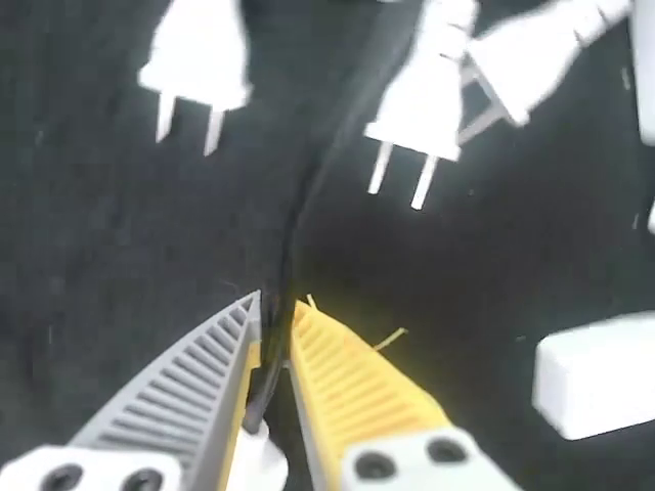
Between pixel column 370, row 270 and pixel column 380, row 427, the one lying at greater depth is pixel column 370, row 270.
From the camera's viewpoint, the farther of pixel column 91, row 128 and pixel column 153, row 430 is pixel column 91, row 128.
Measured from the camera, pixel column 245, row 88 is 12.0 centimetres away.
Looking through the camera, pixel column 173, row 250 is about 13.3 centimetres away.
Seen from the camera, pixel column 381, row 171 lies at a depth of 13.5 centimetres.
